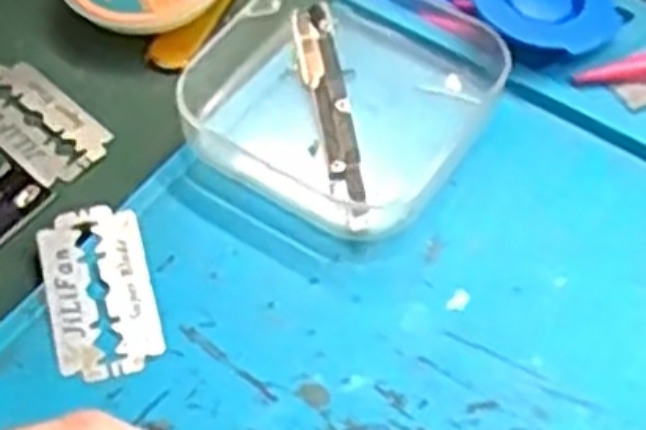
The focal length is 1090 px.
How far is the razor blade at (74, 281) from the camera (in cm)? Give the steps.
Edge pixels: (82, 208), (119, 376)
Actual span ≈ 3.7 cm
Span in the image = √((119 − 82)² + (376 − 208)²) = 172 px
Distance from the camera = focal length × actual span / span in the image = 1090 × 3.7 / 172 = 23.4 cm
